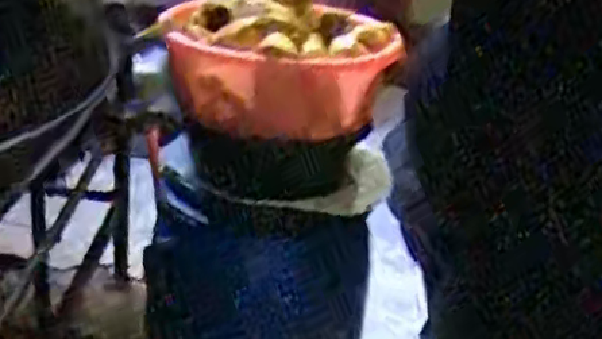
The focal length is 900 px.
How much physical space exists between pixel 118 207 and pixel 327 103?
0.921m

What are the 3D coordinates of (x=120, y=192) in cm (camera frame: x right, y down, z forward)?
(-43.1, 5.5, 214.2)

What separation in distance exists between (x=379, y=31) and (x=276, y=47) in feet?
0.785

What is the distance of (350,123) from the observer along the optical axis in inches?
56.79

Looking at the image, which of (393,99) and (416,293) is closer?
(393,99)

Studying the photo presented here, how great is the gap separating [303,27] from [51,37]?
27.23 inches

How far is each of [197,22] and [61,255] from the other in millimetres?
830

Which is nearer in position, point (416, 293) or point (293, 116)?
point (293, 116)

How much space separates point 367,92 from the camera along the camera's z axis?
142.8 cm

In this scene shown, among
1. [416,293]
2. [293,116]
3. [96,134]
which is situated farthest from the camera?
[416,293]

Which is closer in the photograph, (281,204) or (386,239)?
(281,204)

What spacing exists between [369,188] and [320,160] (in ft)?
0.441

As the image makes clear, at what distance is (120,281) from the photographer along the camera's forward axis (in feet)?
7.234

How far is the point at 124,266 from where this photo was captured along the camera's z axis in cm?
225.6

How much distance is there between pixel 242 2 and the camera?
1.487m

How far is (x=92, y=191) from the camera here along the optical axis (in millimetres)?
2027

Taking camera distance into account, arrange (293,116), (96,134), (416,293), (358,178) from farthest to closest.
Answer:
(416,293) > (96,134) > (358,178) > (293,116)

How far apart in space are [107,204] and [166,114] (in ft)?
1.128

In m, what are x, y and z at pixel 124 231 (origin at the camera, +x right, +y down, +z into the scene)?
(-0.439, 0.155, 2.229)

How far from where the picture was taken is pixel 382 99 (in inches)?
55.39

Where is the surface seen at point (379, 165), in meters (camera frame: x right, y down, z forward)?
(0.132, -0.007, 1.510)

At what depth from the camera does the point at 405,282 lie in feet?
8.173

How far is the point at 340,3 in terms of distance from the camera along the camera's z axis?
1.466 metres
